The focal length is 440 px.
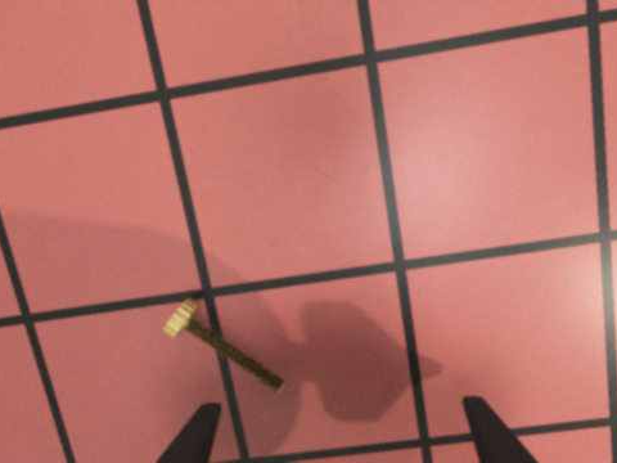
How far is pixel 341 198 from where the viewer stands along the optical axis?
127mm

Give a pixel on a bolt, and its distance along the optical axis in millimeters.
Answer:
[214,340], 132 millimeters

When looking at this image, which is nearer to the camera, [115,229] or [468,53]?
[468,53]

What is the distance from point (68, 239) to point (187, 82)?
0.200ft

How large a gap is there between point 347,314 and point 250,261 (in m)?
0.034

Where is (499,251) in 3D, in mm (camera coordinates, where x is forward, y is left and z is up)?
(124, -56, -6)

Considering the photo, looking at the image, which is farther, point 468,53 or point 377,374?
point 377,374

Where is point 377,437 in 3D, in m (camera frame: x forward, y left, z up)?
(0.140, -0.023, -0.067)

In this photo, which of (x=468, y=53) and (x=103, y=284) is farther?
(x=103, y=284)

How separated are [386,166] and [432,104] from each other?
2.1cm

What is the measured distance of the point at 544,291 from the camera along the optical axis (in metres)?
0.125

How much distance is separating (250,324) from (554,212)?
0.319ft

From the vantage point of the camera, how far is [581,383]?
0.128 m

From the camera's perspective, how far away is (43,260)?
14.3 centimetres

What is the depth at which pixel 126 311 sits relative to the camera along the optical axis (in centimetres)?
14.3

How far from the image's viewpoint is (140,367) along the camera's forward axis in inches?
5.74

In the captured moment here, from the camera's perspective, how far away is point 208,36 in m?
0.124

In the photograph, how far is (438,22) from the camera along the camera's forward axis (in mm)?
115
